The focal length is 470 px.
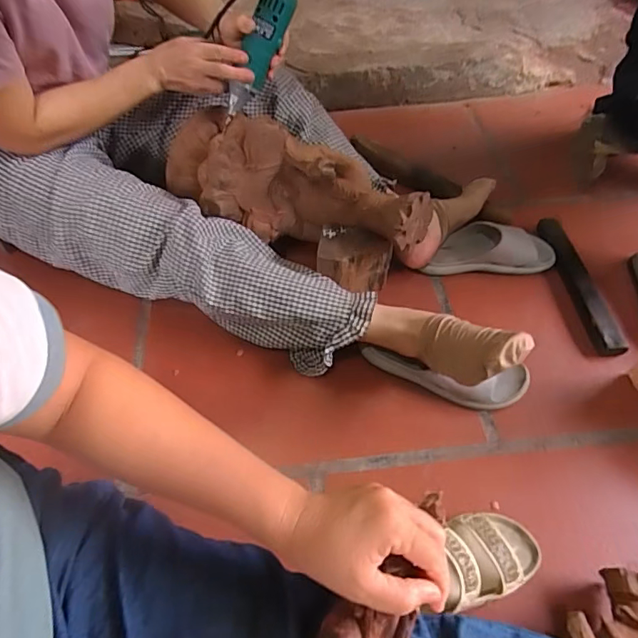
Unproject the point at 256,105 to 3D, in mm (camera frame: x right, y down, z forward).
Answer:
(-108, -368, 805)

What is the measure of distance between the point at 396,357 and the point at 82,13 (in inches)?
26.57

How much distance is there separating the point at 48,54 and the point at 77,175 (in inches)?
6.26

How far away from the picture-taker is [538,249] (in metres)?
0.839

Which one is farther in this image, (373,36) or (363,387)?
(373,36)

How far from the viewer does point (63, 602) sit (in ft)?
1.163

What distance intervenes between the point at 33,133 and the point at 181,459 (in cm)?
54.7

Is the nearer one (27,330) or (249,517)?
(27,330)

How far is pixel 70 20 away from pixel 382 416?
2.357 feet

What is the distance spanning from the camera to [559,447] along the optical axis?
2.156ft

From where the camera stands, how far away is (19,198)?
712mm

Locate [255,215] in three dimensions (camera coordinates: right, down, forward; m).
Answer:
(-0.102, -0.168, 0.757)

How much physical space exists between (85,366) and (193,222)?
15.07 inches

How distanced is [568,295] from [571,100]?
707 millimetres

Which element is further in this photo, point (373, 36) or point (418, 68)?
point (373, 36)

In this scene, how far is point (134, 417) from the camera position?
345 millimetres

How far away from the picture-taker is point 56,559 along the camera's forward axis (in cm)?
36.7

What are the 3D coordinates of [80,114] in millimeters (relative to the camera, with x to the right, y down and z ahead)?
(-354, -304, 694)

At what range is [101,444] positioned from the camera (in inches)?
13.16

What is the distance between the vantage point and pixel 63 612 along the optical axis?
1.133ft

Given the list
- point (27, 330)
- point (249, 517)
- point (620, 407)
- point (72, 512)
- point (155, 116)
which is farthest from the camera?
point (155, 116)

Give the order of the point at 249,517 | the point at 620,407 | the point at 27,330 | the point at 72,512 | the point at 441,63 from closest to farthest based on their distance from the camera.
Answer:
the point at 27,330 → the point at 249,517 → the point at 72,512 → the point at 620,407 → the point at 441,63

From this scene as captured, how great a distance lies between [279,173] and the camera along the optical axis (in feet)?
2.385
